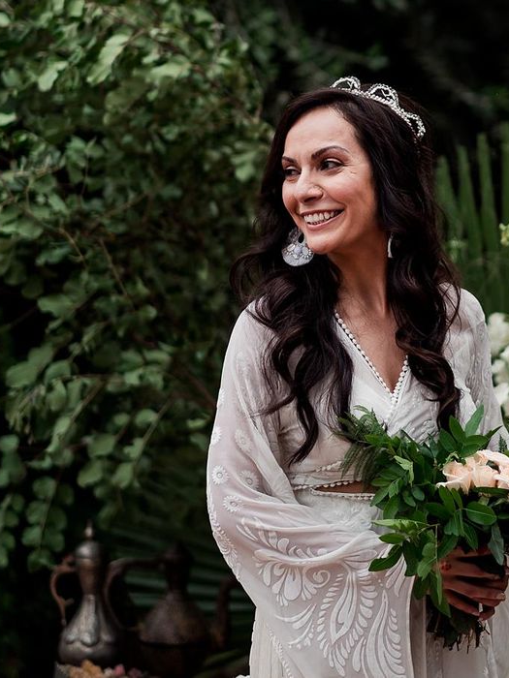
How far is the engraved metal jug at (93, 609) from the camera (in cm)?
347.5
